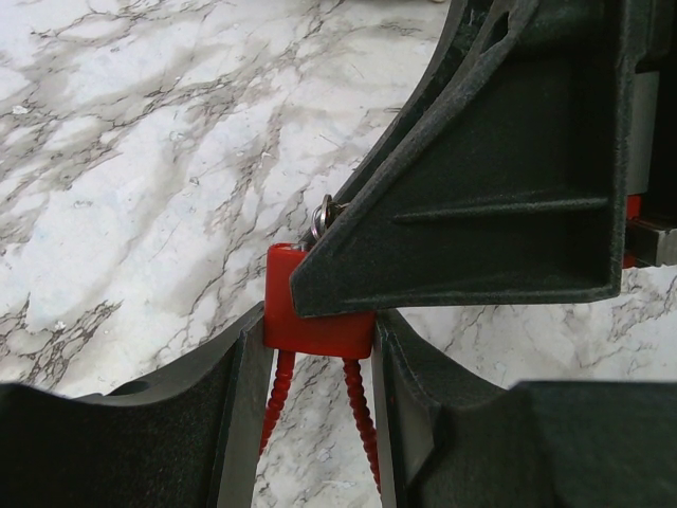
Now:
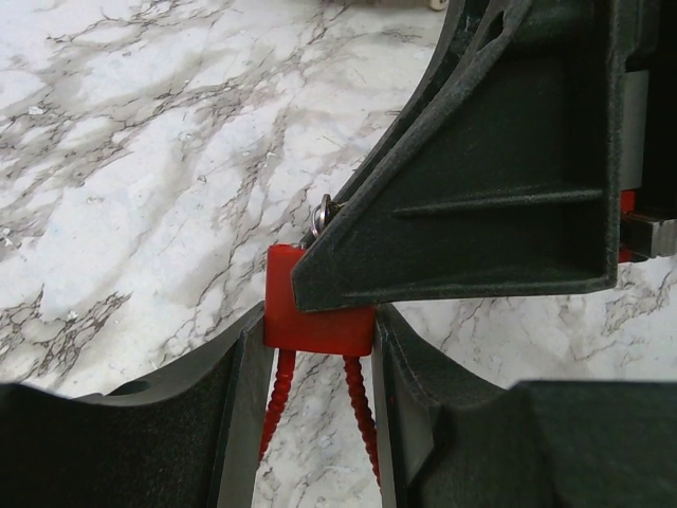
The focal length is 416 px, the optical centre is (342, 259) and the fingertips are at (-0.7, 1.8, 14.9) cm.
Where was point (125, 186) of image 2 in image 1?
[114, 189]
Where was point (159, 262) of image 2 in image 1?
[150, 269]
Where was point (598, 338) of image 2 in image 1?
[604, 344]
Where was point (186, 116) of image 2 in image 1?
[177, 115]
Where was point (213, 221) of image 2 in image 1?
[206, 225]
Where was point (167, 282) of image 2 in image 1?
[159, 289]
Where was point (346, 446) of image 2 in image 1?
[345, 459]
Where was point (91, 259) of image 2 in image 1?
[79, 266]
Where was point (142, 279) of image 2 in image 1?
[132, 287]
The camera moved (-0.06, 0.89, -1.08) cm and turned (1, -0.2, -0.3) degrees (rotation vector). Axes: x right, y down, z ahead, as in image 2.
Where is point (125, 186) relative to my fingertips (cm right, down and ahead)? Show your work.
In image 1: (114, 189)
Lens distortion: small
Corrected for the turn = (114, 189) rotated by (-1, 0.2, 0.3) degrees = (117, 195)
Parallax in y = 195 − 186 = 9 px, too small to triangulate
Depth by eye ≈ 31.3 cm
Right of the camera ≈ -16.5 cm
Down from the camera ≈ -5.5 cm
From the fingertips = (right, down, depth) − fingertips = (-16.5, -5.5, 31.3) − (-0.7, 1.8, 14.9) = (-15.8, -7.3, 16.4) cm
Between the fingers? no
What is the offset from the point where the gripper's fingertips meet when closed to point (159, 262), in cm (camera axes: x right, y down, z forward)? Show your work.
In image 1: (150, 269)
Lens distortion: small
Corrected for the turn = (150, 269) rotated by (-1, 0.2, 0.3) degrees = (152, 275)
Parallax in y = 275 − 262 = 13 px
Pixels from centre = 275 − 259 = 16 px
Depth = (focal length × move down − pixels from centre × move ahead) / parallax = (416 × 0.89 − 16 × (-1.08)) / 13 = (370.24 − (-17.28)) / 13 = 387.52 / 13 = 29.8 cm
Right of the camera = (x − centre x) × depth / focal length = (159 − 342) × 29.8 / 416 = -13.1 cm
Down from the camera = (y − centre y) × depth / focal length = (262 − 259) × 29.8 / 416 = 0.2 cm
From the fingertips = (right, down, depth) − fingertips = (-13.1, 0.2, 29.8) − (-0.7, 1.8, 14.9) = (-12.4, -1.6, 14.9) cm
Between the fingers? no
